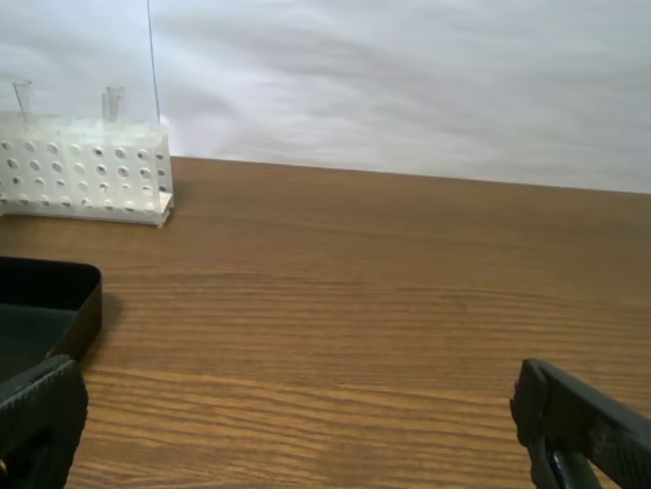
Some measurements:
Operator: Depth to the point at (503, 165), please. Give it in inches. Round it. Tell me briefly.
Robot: Estimated at 25in.
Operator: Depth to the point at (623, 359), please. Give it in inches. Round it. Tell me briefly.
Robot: Estimated at 14in.
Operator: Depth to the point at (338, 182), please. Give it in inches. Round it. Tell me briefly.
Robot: Estimated at 24in.
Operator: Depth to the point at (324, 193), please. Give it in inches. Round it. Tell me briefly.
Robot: Estimated at 22in.
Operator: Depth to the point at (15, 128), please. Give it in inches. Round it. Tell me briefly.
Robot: Estimated at 16in.
